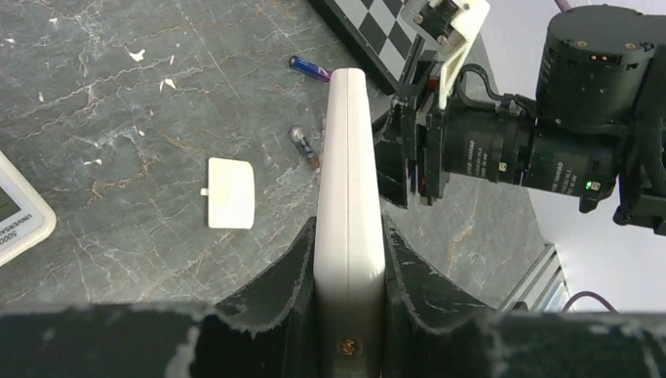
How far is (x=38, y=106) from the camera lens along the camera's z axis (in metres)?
0.232

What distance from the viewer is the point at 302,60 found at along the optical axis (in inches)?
14.46

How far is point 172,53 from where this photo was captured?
292 mm

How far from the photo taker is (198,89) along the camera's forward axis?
30.1 centimetres

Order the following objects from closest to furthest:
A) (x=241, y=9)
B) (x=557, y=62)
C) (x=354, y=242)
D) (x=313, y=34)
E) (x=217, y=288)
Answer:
(x=354, y=242)
(x=557, y=62)
(x=217, y=288)
(x=241, y=9)
(x=313, y=34)

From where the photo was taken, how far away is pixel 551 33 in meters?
0.219

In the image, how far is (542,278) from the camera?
67.7cm

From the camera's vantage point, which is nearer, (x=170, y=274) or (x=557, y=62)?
(x=557, y=62)

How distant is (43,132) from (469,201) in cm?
46.9

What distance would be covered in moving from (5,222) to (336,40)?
315 mm

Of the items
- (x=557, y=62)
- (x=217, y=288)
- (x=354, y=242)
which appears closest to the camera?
(x=354, y=242)

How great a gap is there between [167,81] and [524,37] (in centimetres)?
61.9

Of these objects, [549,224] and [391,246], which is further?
[549,224]

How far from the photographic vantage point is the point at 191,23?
12.09 inches

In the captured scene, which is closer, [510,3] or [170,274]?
[170,274]

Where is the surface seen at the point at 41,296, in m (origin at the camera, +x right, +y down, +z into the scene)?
(-0.145, 0.053, 0.219)

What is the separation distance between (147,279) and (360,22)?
30.7 cm

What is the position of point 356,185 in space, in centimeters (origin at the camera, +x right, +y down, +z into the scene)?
(0.7, -0.1, 11.7)

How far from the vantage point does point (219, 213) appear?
0.292 meters

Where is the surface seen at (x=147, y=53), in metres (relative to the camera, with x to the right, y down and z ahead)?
(-0.121, -0.089, 0.280)

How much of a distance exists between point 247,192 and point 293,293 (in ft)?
0.766

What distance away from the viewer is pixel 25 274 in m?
0.216

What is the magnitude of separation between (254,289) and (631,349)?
0.223 ft
